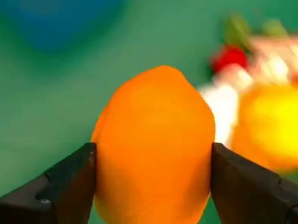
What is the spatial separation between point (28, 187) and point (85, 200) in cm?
2.5

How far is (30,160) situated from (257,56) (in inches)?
10.04

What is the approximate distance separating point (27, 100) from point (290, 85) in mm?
247

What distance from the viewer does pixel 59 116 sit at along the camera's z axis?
0.692ft

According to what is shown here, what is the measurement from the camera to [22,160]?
0.629 feet

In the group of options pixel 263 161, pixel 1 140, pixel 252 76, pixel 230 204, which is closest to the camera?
pixel 230 204

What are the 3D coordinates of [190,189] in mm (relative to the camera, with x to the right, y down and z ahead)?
(15, 29, 94)

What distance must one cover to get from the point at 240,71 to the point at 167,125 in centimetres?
19.8

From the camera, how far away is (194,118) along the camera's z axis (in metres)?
0.099

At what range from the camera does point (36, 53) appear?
0.215 meters

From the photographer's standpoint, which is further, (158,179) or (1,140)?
(1,140)

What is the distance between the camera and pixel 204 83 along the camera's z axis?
27.7 cm

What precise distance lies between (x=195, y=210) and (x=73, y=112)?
151mm

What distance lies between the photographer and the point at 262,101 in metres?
0.233

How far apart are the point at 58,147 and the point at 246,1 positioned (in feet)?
0.953

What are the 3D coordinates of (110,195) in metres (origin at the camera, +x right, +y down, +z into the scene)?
(-0.015, 0.032, 0.094)

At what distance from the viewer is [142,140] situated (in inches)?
3.60

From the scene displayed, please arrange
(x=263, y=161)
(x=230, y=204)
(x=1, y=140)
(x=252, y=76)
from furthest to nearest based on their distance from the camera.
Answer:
(x=252, y=76), (x=263, y=161), (x=1, y=140), (x=230, y=204)

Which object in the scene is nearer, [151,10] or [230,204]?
[230,204]

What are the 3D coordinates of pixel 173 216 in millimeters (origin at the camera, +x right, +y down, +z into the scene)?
(9, 39, 93)

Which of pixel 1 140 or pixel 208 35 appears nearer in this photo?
pixel 1 140

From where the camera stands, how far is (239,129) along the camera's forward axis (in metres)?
0.225

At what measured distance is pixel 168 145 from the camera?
0.091m
